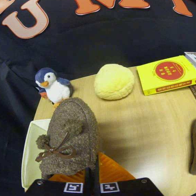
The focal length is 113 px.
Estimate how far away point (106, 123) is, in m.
0.44
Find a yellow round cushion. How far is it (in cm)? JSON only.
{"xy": [114, 81], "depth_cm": 39.8}
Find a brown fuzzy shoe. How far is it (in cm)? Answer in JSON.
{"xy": [70, 137], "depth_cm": 12.8}
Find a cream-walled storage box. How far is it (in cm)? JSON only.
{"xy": [31, 150], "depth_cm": 31.4}
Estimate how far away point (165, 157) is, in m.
0.28
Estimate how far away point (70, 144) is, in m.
0.12
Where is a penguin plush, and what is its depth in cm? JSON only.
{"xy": [51, 85], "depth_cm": 48.8}
